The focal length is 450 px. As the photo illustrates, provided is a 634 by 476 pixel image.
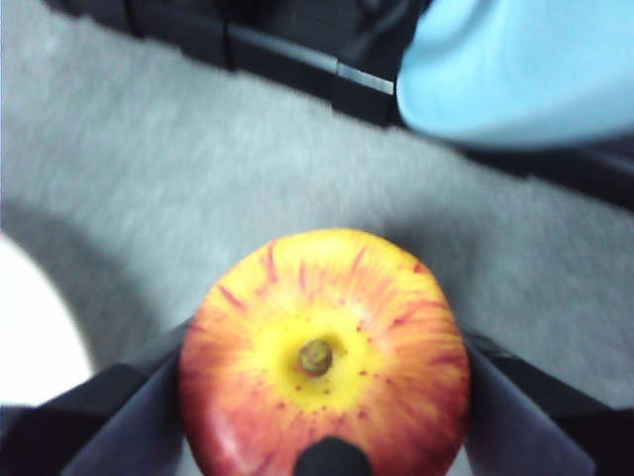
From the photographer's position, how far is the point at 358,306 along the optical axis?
92mm

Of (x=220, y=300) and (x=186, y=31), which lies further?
(x=186, y=31)

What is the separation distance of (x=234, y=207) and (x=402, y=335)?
0.10m

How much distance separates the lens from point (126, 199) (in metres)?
0.18

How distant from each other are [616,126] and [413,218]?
0.09 meters

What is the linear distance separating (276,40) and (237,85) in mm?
28

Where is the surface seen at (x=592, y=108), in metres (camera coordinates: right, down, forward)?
(0.051, -0.024, 0.086)

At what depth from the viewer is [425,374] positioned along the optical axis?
3.41 inches

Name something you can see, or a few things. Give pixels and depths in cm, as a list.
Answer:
- apple [322,347]: 8.7 cm

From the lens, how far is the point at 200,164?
0.590 ft

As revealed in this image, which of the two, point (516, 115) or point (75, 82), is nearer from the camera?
point (516, 115)

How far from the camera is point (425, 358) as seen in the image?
8.8 centimetres

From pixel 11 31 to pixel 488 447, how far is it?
254mm

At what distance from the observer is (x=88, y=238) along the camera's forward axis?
173 mm

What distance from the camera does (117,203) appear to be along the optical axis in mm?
177

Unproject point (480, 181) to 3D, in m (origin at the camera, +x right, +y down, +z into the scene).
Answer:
(0.059, -0.021, 0.171)

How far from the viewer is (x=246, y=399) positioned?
86mm

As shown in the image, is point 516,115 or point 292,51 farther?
point 292,51
